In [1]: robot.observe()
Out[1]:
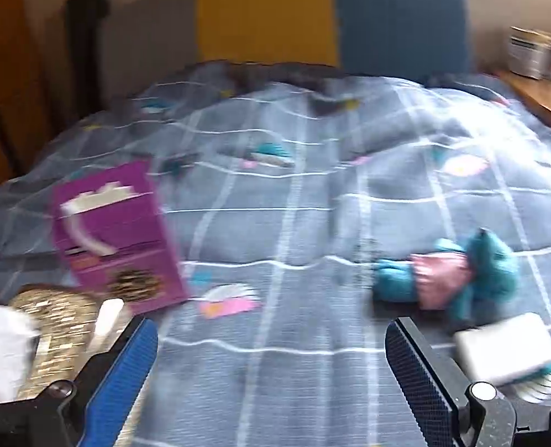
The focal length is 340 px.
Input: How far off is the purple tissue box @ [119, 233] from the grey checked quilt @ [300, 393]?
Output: 20 centimeters
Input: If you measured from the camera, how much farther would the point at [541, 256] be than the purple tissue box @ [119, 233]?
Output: 6 centimeters
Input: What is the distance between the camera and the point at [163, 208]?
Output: 47 centimeters
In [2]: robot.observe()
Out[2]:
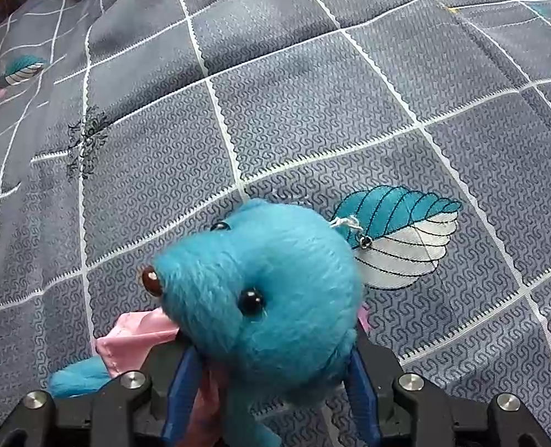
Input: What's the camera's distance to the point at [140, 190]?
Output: 19 centimeters
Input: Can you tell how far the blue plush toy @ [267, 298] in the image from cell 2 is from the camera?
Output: 10 centimeters
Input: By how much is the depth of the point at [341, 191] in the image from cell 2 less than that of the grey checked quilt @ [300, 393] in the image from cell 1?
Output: 9 centimeters
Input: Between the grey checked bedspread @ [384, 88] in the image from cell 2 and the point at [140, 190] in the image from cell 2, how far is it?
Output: 16 centimeters
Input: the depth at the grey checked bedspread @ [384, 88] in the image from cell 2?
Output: 19 centimeters
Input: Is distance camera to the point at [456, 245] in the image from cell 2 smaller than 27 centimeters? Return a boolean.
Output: True
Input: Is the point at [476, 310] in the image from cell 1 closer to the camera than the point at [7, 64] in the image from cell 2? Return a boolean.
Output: True
